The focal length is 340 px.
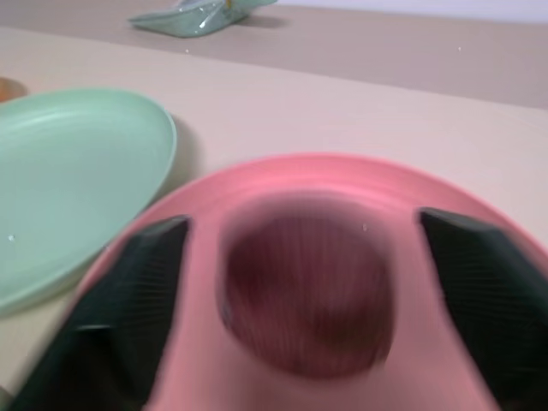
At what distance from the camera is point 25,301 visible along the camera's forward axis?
147mm

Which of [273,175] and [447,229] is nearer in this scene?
[447,229]

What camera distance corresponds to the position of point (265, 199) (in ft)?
0.608

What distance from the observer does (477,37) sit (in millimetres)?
364

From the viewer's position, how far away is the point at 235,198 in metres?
0.185

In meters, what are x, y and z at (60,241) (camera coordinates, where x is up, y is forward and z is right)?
(-0.019, 0.176, -0.110)

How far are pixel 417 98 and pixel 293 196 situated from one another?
15.9 centimetres

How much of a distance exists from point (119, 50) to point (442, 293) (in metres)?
0.435

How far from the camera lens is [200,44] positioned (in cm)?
39.1

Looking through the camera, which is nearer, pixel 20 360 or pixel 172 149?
pixel 20 360

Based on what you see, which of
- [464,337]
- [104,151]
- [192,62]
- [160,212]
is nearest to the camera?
[464,337]

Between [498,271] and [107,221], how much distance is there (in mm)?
177

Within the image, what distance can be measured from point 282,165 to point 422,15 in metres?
0.369

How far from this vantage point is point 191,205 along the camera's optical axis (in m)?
0.178

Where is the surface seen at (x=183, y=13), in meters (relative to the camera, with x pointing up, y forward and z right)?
(0.237, 0.415, -0.106)

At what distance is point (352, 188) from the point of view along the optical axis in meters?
0.185

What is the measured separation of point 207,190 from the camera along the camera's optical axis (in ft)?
0.606

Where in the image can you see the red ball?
(306, 290)
